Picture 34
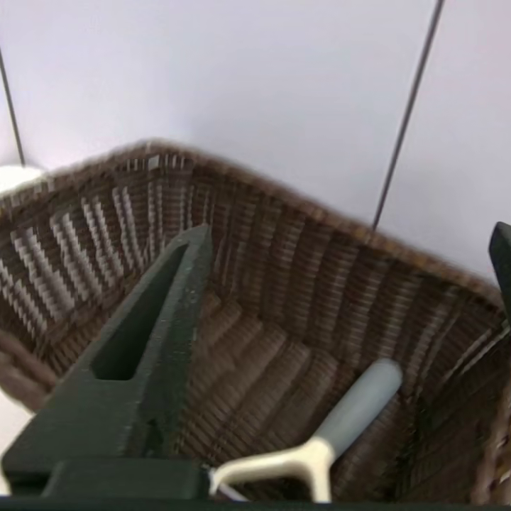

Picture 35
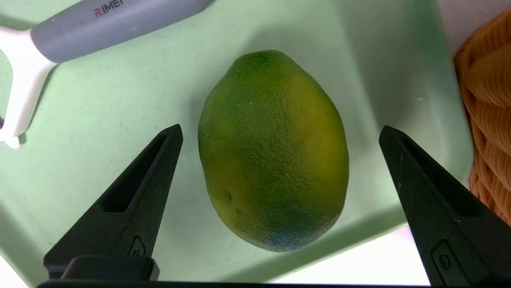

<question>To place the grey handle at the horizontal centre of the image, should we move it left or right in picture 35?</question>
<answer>right</answer>
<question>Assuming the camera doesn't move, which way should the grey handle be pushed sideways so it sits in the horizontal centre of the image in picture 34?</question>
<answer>left</answer>
